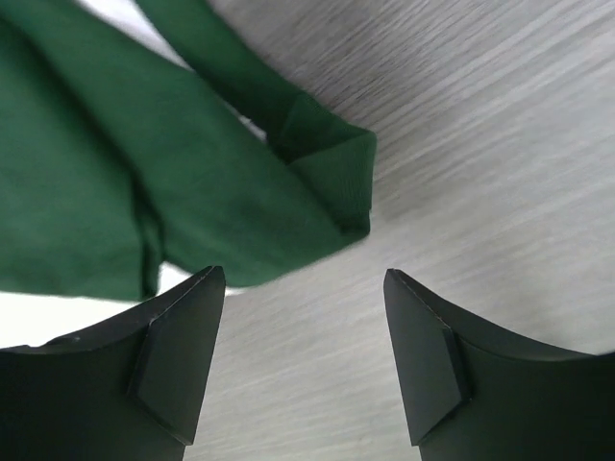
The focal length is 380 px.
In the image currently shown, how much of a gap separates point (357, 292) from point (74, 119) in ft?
0.554

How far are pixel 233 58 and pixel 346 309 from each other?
141 millimetres

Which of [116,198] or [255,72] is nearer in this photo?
[255,72]

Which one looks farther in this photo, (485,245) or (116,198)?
(116,198)

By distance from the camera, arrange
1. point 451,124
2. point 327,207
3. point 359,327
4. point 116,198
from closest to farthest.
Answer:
point 451,124
point 327,207
point 116,198
point 359,327

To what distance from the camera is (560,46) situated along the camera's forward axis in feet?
0.431

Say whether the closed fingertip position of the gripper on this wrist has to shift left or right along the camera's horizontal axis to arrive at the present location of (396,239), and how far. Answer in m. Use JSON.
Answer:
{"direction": "right", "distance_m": 0.046}

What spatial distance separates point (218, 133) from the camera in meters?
0.171

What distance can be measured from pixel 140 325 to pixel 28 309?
0.867 ft

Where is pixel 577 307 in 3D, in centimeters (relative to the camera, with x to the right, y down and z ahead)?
(13.1, 3.8, 18.2)

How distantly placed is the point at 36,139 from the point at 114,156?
0.039 m

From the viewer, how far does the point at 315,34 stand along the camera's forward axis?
0.478 ft

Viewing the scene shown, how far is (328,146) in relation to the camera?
16.2 centimetres

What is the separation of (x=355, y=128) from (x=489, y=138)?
0.179 ft

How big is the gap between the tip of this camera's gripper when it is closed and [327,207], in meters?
0.038

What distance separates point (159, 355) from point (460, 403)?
6.5 cm

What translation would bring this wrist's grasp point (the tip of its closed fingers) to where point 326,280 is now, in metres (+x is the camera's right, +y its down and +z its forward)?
(0.012, 0.010, 0.058)

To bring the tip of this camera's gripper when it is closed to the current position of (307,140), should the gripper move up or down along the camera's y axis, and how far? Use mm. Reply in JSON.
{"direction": "up", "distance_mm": 57}

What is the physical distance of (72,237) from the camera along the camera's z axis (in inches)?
8.56

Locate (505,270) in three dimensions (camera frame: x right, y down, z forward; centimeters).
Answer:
(9.5, 1.9, 18.0)

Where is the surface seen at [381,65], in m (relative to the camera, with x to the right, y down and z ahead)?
(0.029, -0.064, 0.147)

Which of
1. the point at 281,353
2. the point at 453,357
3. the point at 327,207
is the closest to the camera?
the point at 453,357

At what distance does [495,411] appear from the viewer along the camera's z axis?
0.061m

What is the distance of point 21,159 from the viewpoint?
196 mm

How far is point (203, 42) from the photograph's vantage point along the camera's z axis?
0.154 metres

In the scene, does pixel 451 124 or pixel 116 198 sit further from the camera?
pixel 116 198

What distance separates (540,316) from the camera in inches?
7.46
